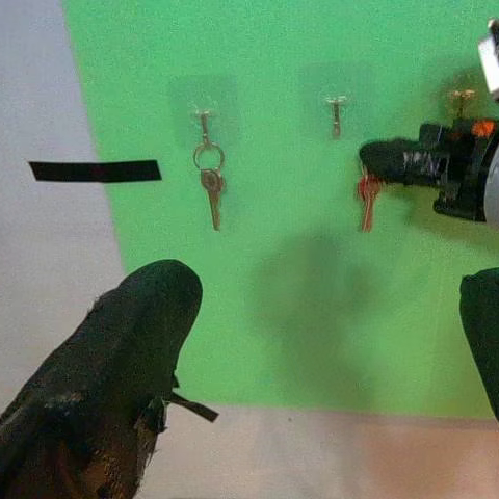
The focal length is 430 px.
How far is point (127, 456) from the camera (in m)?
0.069
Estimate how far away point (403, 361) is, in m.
0.399
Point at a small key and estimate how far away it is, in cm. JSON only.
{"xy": [211, 179], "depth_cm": 33.2}
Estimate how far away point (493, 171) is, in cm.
22.1
